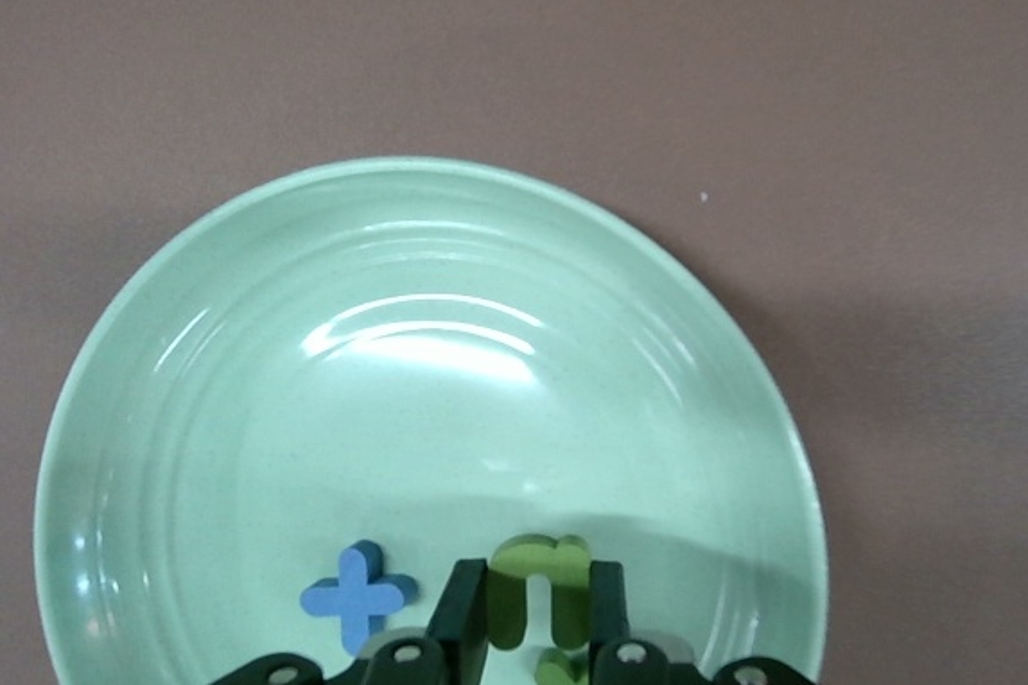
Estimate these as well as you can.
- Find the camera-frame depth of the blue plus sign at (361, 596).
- 7.3 inches
